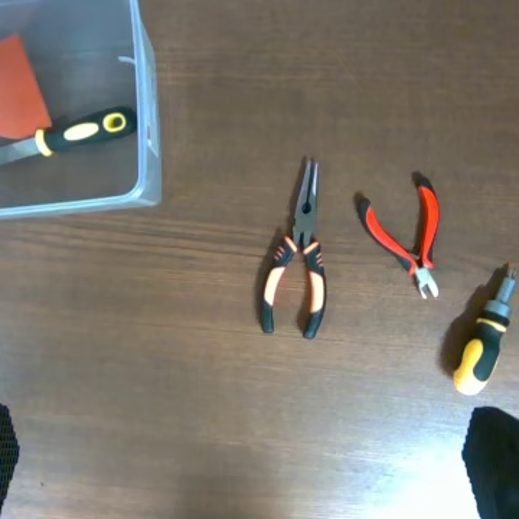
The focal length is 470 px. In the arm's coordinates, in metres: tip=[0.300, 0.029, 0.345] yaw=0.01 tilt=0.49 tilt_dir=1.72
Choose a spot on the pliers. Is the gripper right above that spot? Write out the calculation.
Pliers: pixel (303, 242)
Spot straight below the gripper: (268, 316)
Offset right in the picture: about 0.033 m
Offset up in the picture: about 0.069 m
Picture right, in the arm's axes = (cos(yaw), sin(yaw)) = (cos(0.01), sin(0.01)) = (1.000, 0.010)
Picture up, in the arm's axes = (-sin(yaw), cos(yaw)) = (-0.010, 1.000)
Move = offset right * picture right + offset up * picture up = 0.033 * (1.000, 0.010) + 0.069 * (-0.010, 1.000) = (0.032, 0.069) m
Goal = tip + move = (0.300, 0.029) + (0.032, 0.069) = (0.332, 0.098) m
Distance to move = sqrt(0.032^2 + 0.069^2) = 0.076 m
Lined up (within 0.02 m)? 0.076 >= 0.02, so no
